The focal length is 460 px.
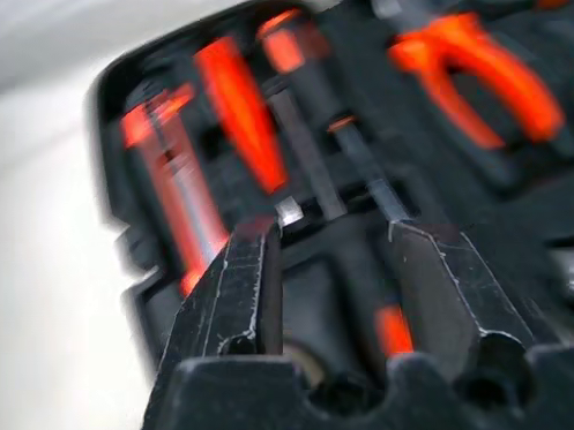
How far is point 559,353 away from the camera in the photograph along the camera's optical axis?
0.198 feet

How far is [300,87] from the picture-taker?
8.66 inches

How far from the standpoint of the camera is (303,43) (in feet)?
0.749

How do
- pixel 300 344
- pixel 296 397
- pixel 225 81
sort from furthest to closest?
pixel 225 81, pixel 300 344, pixel 296 397

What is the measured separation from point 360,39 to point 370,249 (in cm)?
11.0

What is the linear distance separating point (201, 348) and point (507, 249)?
146mm

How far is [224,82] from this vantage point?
22.1 centimetres

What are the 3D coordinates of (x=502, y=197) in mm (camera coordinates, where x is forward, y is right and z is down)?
(182, 89, -7)

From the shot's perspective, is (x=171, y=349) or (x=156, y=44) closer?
(x=171, y=349)

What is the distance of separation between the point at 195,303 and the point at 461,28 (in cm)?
20.0

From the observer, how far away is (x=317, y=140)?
0.209 m

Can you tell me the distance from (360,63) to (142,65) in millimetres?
115

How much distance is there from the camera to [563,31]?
8.06 inches

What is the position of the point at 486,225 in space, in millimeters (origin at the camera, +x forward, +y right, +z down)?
(176, 79, 4)

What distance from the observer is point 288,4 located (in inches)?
9.63

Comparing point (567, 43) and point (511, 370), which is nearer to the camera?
point (511, 370)

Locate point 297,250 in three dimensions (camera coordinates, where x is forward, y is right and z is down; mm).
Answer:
(190, 5, 15)

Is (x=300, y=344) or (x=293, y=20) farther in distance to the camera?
(x=293, y=20)

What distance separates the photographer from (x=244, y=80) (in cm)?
22.5

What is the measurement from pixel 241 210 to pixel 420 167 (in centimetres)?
7.9

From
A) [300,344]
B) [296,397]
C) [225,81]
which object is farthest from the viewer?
[225,81]

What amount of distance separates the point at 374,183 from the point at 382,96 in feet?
0.146

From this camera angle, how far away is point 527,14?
21.4 cm
